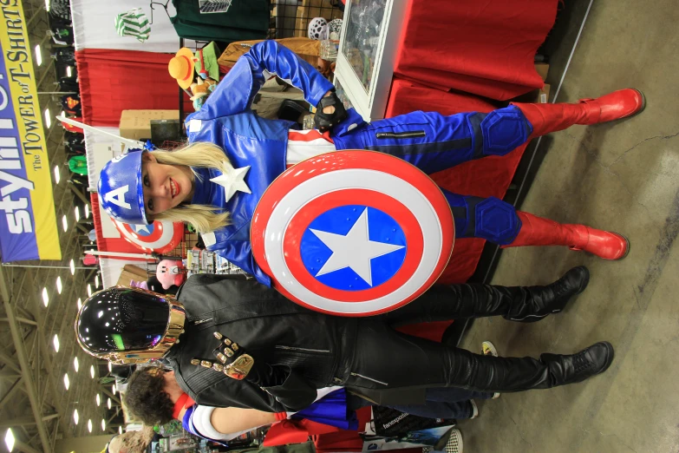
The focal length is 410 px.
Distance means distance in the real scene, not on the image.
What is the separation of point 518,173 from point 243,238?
1.93 meters

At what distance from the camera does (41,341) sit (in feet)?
25.0

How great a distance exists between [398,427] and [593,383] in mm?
1527

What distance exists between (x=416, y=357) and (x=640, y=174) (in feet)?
4.40

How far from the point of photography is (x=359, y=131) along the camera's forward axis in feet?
6.04

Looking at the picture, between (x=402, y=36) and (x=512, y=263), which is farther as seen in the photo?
(x=512, y=263)

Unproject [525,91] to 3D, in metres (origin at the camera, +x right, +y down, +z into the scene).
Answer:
(1.11, -0.81, 2.46)

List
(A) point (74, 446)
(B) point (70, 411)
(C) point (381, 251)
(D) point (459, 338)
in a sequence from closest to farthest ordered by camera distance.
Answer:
(C) point (381, 251), (D) point (459, 338), (A) point (74, 446), (B) point (70, 411)

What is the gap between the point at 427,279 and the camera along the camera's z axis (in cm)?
166

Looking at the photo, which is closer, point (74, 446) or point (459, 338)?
point (459, 338)

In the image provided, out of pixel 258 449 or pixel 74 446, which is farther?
pixel 74 446

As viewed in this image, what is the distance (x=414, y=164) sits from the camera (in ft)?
6.14

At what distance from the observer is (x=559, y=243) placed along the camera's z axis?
208cm

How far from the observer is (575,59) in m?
2.35

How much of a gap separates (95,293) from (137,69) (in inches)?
156

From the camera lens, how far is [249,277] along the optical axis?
1.97 metres

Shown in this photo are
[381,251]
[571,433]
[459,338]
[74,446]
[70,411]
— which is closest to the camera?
[381,251]

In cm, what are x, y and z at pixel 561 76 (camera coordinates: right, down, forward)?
(132, -89, 246)

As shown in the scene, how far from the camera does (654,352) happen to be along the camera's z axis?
5.70ft

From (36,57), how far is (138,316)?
20.5 feet

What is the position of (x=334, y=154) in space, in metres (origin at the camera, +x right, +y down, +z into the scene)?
(-0.02, -0.27, 1.54)

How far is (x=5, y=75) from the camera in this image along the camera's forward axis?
14.4 feet

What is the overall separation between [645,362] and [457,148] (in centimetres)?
122
